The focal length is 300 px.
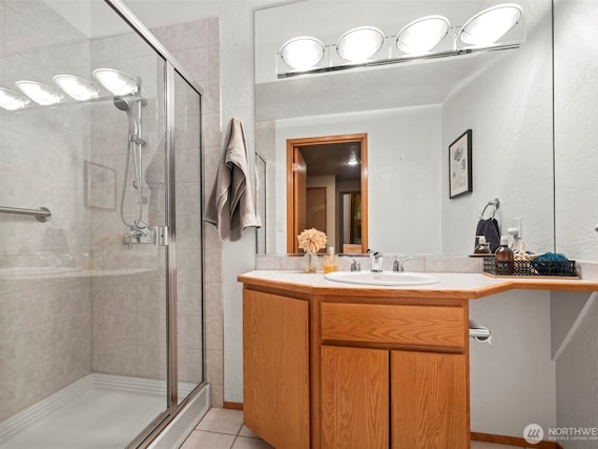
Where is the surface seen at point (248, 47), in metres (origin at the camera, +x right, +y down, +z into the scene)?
(-0.30, -1.03, 1.77)

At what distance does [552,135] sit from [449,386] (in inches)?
49.2

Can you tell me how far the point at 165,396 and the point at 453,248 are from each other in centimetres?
161

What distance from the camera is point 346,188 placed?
168 centimetres

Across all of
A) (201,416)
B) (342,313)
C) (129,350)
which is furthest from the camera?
(201,416)

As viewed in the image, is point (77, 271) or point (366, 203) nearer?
point (77, 271)

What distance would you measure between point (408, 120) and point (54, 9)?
1.73 m

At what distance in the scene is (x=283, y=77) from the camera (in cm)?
174

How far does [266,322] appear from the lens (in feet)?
4.40

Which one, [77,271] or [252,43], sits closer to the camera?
[77,271]

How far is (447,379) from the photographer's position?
109 cm

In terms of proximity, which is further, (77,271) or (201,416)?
(201,416)

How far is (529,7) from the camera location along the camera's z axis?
5.04 feet

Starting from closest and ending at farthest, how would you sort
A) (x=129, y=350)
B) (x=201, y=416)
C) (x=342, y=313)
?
(x=342, y=313) → (x=129, y=350) → (x=201, y=416)

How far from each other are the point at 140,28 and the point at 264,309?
1.35 metres

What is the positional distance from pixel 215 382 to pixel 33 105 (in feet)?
5.33

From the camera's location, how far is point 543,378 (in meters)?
1.52

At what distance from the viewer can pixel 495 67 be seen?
1.59 m

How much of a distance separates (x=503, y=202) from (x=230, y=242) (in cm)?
145

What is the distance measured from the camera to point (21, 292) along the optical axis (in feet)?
3.82

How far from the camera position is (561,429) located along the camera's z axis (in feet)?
4.82

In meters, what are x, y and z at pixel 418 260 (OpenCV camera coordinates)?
(0.62, 0.19, 1.62)

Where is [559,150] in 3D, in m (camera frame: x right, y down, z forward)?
(1.19, -0.34, 1.46)
